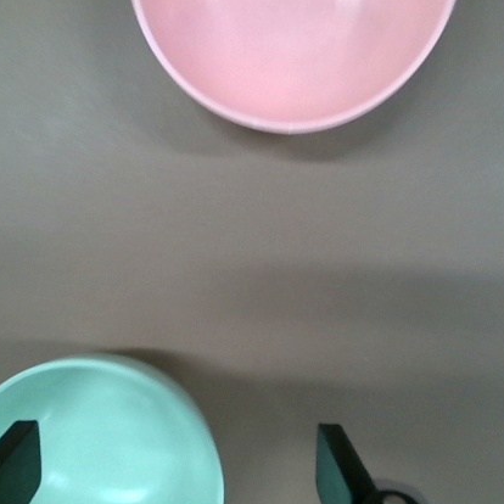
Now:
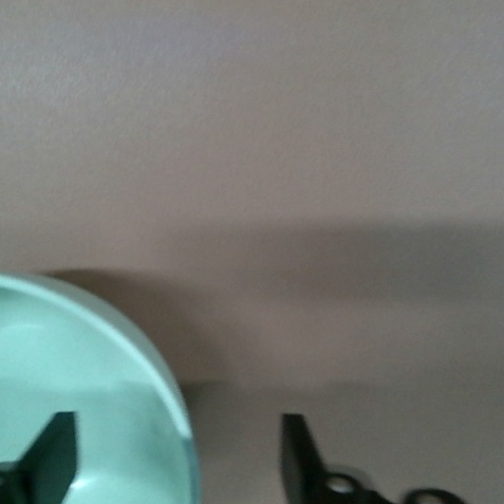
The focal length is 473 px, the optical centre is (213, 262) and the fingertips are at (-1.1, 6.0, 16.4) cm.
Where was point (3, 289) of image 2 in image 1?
[87, 369]
